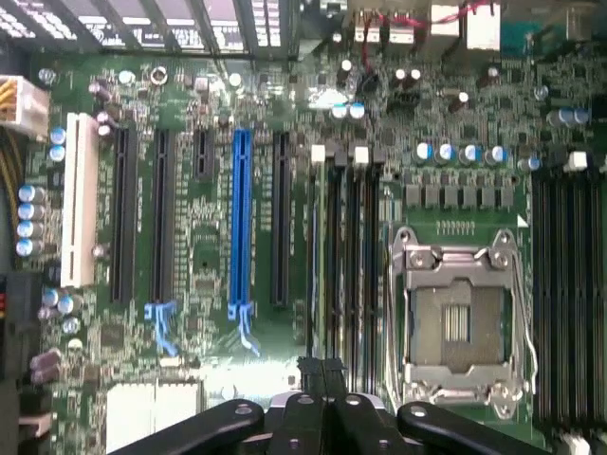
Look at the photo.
**what is distance of point [548, 174] to the camera
1. 3 inches
2. 5 inches
3. 2 inches
4. 8 inches**
4

**Tell me how far into the scene point [217, 326] sits, measured from the camera.
1. 4 inches
2. 37 inches
3. 17 inches
4. 8 inches**
4

**From where this photo was taken, how far away is point [187, 268]?
1. 8 inches
2. 4 inches**
1

**If I'm looking through this camera, how far away is point [169, 58]?
1. 24 inches
2. 14 inches
3. 41 inches
4. 8 inches**
4

